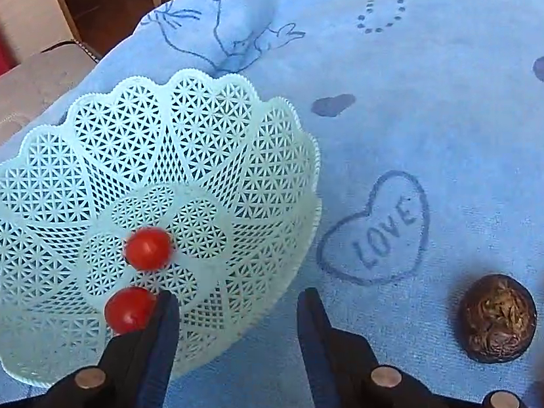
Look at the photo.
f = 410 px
In this shot, the vertical image direction of the dark brown round fruit seen at (498, 311) with respect to the red tomato seen at (148, 249) is down.
Pushing the dark brown round fruit seen at (498, 311) to the basket seen at (199, 159) moves it, in depth from the camera, farther
The photo shows the blue towel seen at (520, 130), relative to the red tomato seen at (148, 249), on the right.
For the basket seen at (199, 159) versus the red tomato seen at (148, 249) in the camera frame, the vertical direction is up.
